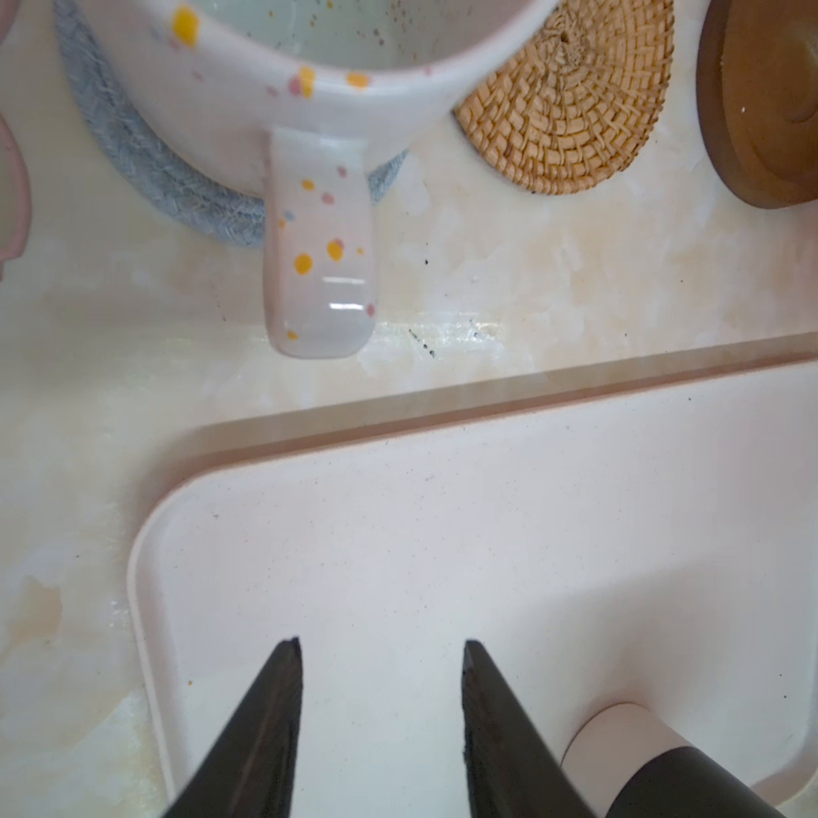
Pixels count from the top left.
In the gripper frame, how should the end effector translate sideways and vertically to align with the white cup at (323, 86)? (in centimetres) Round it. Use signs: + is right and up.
[-1, 10]

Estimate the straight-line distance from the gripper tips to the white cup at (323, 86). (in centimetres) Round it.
10

